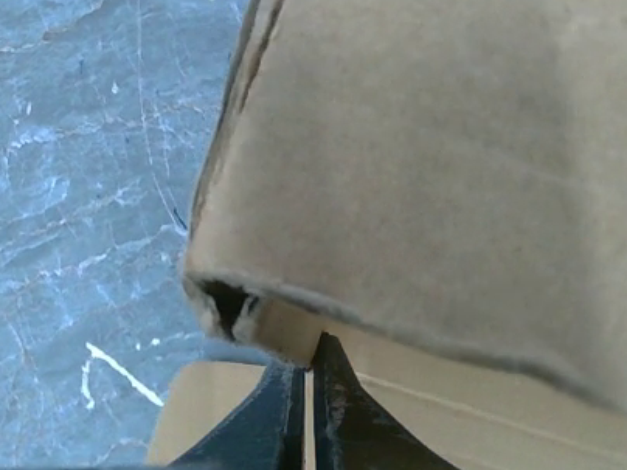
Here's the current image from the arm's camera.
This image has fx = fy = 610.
Input: distance camera pixel column 36, row 33
No need to be exact.
Output: From where the picture was taken, pixel column 36, row 33 is about 276 mm away.
Input: Find how much deeper pixel column 42, row 414 is than pixel column 410, row 439 in this image. No need to be exact.
Output: Along the optical axis, pixel column 42, row 414 is offset behind pixel column 410, row 439 by 145 mm.
Input: how far away is pixel column 6, row 45 from the camera in this shot
No need to be exact.
Output: As far as I can tell, pixel column 6, row 45 is 276 mm from the camera.
Input: Pixel column 2, row 143 vs pixel column 550, row 455, which is nearer the lens?
Output: Looking at pixel column 2, row 143 and pixel column 550, row 455, what sits nearer the lens is pixel column 550, row 455.
Input: Give me the depth of pixel column 131, row 357. No need to be exact.
Output: The z-distance from the camera to pixel column 131, row 357 is 233 mm.
